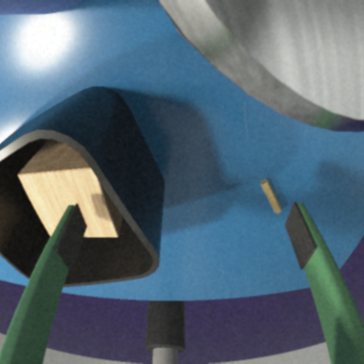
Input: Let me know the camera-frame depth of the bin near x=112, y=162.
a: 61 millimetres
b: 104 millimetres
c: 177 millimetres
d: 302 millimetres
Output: b: 104 millimetres
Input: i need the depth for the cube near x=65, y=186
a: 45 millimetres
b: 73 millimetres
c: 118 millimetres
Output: c: 118 millimetres
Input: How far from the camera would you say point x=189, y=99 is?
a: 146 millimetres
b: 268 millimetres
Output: a: 146 millimetres
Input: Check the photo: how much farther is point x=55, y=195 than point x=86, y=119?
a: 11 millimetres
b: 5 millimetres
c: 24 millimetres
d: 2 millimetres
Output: c: 24 millimetres
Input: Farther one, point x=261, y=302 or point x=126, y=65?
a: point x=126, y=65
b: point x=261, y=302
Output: b: point x=261, y=302
